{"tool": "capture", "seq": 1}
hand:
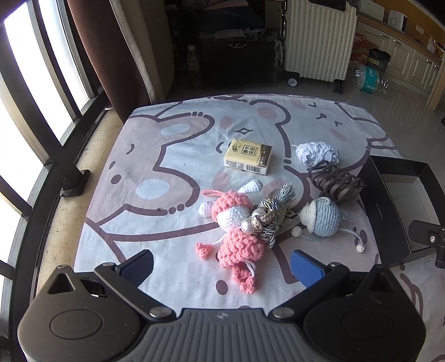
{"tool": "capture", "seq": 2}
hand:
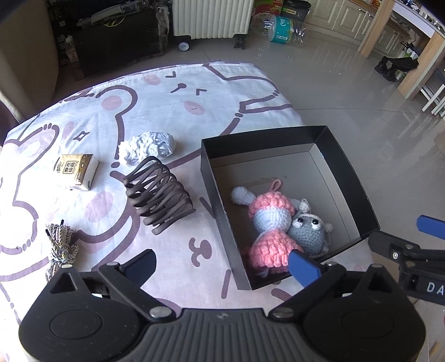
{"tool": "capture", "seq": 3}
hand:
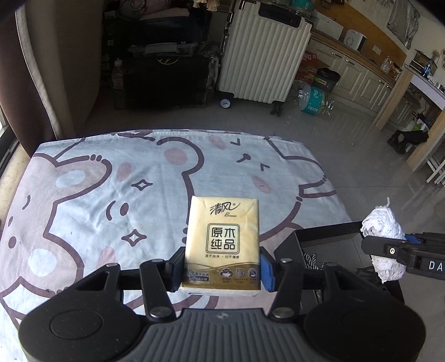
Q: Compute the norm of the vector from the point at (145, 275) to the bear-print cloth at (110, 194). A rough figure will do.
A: 0.28 metres
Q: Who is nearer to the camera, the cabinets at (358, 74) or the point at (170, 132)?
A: the point at (170, 132)
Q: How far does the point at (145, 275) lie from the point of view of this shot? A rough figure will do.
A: 0.09 metres
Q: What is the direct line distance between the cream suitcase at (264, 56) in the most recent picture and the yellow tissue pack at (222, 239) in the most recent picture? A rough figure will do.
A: 0.89 metres
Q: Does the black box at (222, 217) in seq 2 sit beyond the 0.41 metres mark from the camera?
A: no
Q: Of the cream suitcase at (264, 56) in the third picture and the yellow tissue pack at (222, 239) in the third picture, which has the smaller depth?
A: the yellow tissue pack
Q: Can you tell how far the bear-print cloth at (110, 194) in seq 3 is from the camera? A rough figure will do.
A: 0.32 metres
